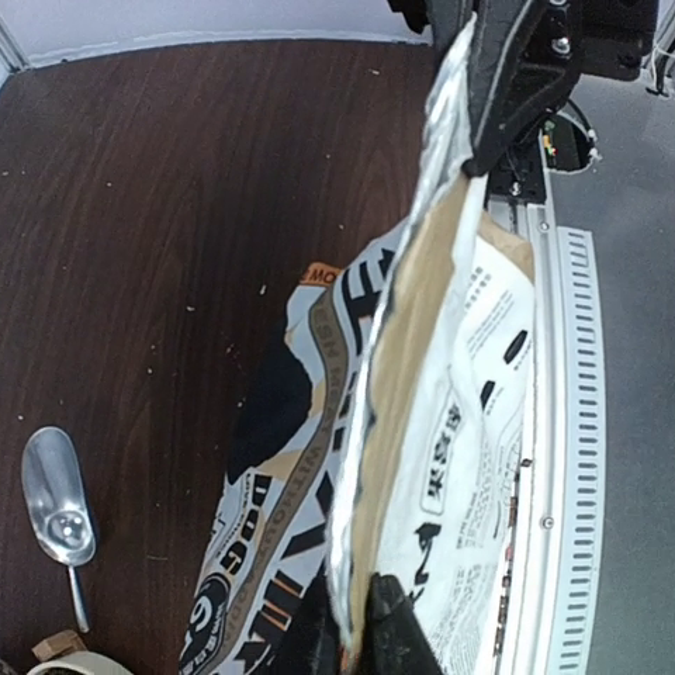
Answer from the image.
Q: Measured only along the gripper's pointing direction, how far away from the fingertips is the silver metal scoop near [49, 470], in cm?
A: 18.6
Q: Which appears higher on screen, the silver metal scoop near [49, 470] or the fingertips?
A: the silver metal scoop near [49, 470]
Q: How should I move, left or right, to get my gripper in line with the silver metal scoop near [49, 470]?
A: left
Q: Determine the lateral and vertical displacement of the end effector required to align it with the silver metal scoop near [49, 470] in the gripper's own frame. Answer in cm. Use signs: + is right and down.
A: [-24.1, 13.1]
